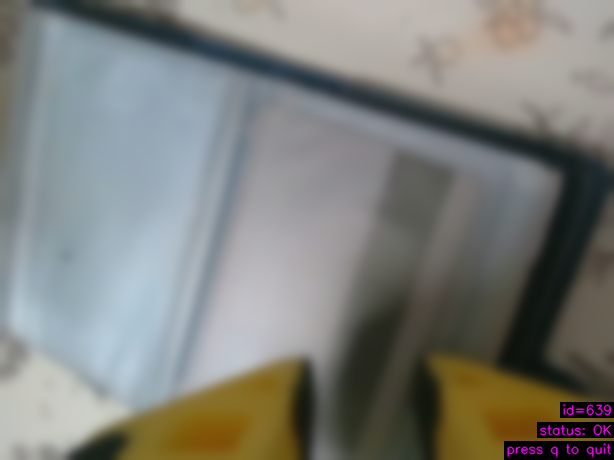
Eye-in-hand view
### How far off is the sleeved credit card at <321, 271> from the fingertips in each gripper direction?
10 mm to the left, 13 mm up and 18 mm forward to reach the sleeved credit card at <321, 271>.

